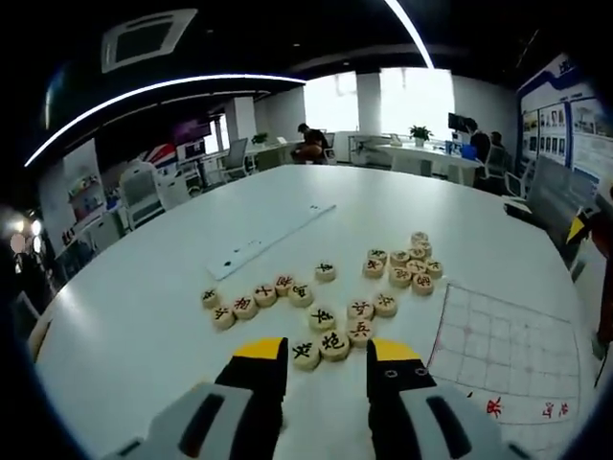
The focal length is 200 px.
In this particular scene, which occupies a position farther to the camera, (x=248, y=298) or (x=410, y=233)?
(x=410, y=233)

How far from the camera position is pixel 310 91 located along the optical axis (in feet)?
14.138

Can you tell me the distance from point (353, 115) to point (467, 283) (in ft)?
16.788

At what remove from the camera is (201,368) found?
0.144 meters

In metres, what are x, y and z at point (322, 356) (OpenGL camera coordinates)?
(0.001, -0.094, -0.159)

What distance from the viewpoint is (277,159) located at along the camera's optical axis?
4.051 m

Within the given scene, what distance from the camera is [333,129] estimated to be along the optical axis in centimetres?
455.6

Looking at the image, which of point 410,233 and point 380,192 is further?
point 380,192

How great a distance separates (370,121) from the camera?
3972mm

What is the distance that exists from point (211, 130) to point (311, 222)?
2874 millimetres

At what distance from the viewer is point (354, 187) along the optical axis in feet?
1.884

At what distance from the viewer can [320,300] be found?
21.7 centimetres

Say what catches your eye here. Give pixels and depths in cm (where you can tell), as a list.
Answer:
- white ruler-like strip (273,236): 35.0 cm
- paper chessboard (508,345)

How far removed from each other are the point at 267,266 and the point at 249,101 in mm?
6757

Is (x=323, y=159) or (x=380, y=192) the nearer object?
(x=380, y=192)

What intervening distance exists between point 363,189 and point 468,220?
0.984ft

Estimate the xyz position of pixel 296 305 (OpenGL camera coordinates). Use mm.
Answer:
(-27, -62, -211)

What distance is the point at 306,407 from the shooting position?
0.390ft
